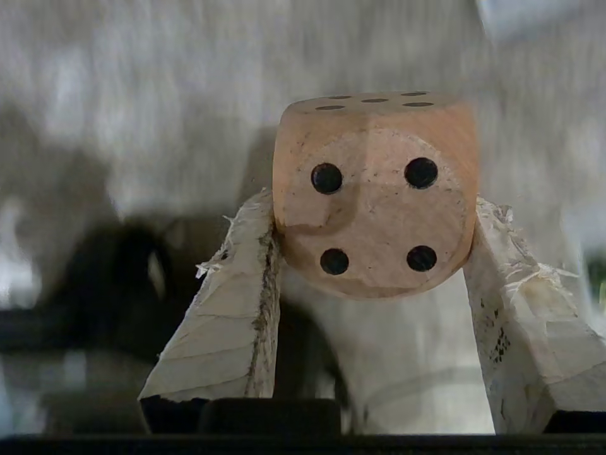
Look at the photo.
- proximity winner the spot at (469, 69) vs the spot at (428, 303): the spot at (469, 69)
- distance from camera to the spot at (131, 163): 518 millimetres
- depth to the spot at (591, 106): 398 millimetres
